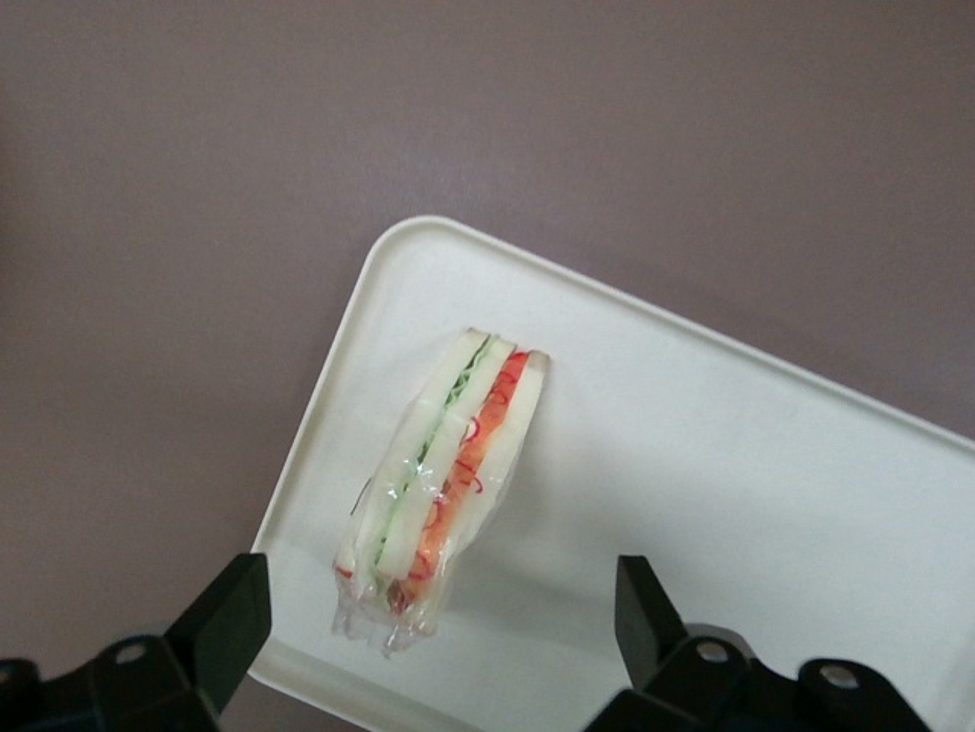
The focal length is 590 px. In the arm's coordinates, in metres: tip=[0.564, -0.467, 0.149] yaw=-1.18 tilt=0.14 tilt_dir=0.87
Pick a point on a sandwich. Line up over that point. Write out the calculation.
Sandwich: at (444, 476)
Going straight down, the gripper lands at: (477, 480)
Error right in the image ≈ -0.015 m
Error up in the image ≈ 0.003 m
Image right, in the arm's axes = (cos(yaw), sin(yaw)) = (cos(-1.18), sin(-1.18)) = (0.381, -0.925)
Image up, in the arm's axes = (-sin(yaw), cos(yaw)) = (0.925, 0.381)
Move = error right * image right + error up * image up = -0.015 * (0.381, -0.925) + 0.003 * (0.925, 0.381) = (-0.003, 0.015) m
Goal = tip + move = (0.564, -0.467) + (-0.003, 0.015) = (0.561, -0.452) m
Length of the move = sqrt((-0.003)^2 + 0.015^2) = 0.015 m
Lined up to begin with (within 0.02 m)? 0.015 < 0.02, so yes
